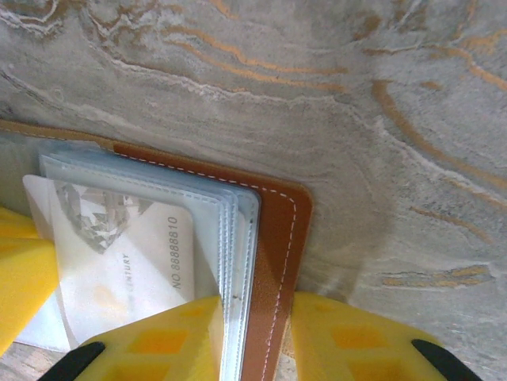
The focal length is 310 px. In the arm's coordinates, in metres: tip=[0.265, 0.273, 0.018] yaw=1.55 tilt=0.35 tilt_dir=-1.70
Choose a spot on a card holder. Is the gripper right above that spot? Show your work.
Card holder: at (286, 202)
Where the gripper would land: (258, 308)
Offset right in the image ≈ 0.008 m
Offset up in the image ≈ 0.036 m
Image right, in the arm's axes = (cos(yaw), sin(yaw)) = (cos(1.55), sin(1.55)) = (0.021, 1.000)
Image up, in the arm's axes = (-sin(yaw), cos(yaw)) = (-1.000, 0.021)
Move = offset right * image right + offset up * image up = 0.008 * (0.021, 1.000) + 0.036 * (-1.000, 0.021) = (-0.036, 0.009) m
Goal = tip + move = (0.265, 0.273) + (-0.036, 0.009) = (0.229, 0.282) m
Distance to move = sqrt((-0.036)^2 + 0.009^2) = 0.037 m
Lined up (within 0.02 m)? 0.037 >= 0.02, so no
